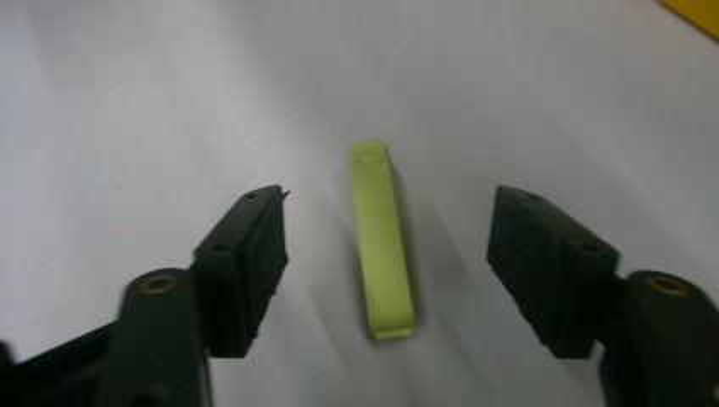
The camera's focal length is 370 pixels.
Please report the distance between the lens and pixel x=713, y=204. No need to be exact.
0.12 metres
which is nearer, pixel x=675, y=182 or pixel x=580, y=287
Pixel x=580, y=287
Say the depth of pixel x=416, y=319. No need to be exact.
0.12 metres
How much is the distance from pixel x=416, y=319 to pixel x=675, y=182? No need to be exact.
0.10 metres
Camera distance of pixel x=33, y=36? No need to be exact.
0.18 metres
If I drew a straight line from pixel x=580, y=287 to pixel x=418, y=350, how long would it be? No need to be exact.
0.06 metres
